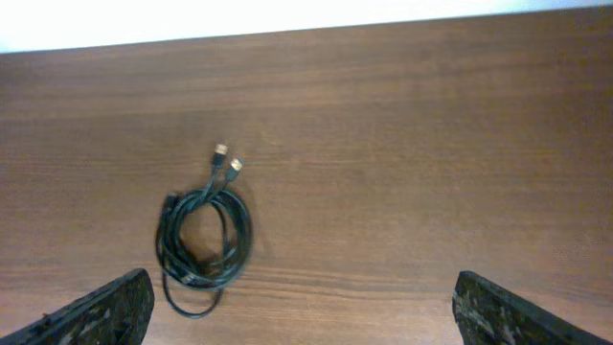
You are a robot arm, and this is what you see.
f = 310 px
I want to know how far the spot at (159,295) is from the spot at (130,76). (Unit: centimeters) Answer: 37.4 cm
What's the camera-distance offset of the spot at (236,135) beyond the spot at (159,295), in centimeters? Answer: 6.5 cm
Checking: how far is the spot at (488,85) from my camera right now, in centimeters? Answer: 45.0 cm
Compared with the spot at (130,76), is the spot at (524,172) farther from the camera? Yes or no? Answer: no
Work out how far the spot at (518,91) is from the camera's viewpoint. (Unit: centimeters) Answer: 44.1 cm
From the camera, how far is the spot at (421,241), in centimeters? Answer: 39.1 cm
